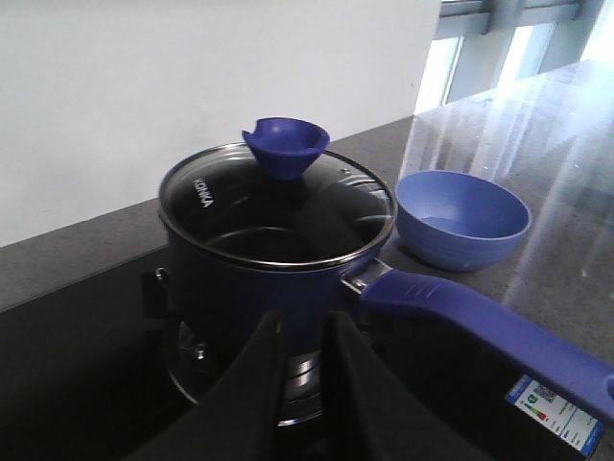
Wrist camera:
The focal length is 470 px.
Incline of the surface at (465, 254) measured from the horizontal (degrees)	70°
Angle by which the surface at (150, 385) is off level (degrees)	0°
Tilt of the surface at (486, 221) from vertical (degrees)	31°
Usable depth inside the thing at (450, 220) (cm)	5.8 centimeters
